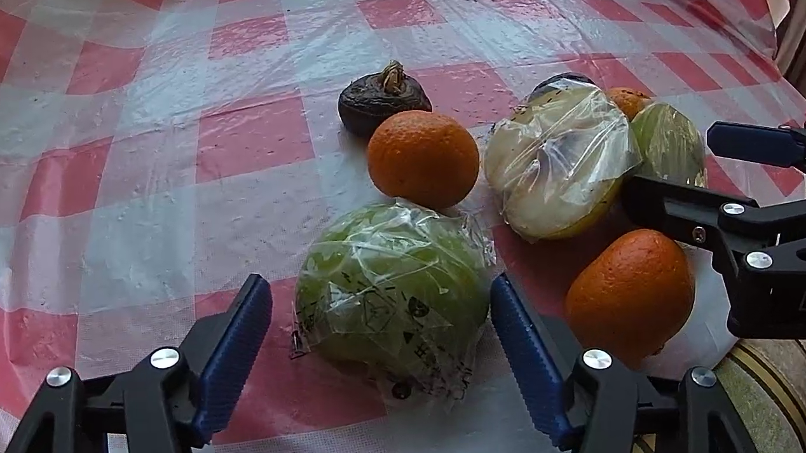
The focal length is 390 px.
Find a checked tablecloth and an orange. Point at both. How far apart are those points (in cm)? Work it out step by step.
Checked tablecloth: at (251, 16), depth ≈ 27.4 cm
Orange: at (423, 159), depth ≈ 12.8 cm
Gap in the image plane ≈ 16.7 cm
Depth gap = 27.4 − 12.8 = 14.6 cm
Distance = √(gap in the image plane² + depth gap²) = √(16.7² + 14.6²) = 22.2 cm
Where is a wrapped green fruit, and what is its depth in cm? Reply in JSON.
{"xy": [394, 302], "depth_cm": 9.2}
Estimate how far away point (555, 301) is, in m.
0.126
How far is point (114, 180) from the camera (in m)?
0.163
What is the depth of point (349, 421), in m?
0.101
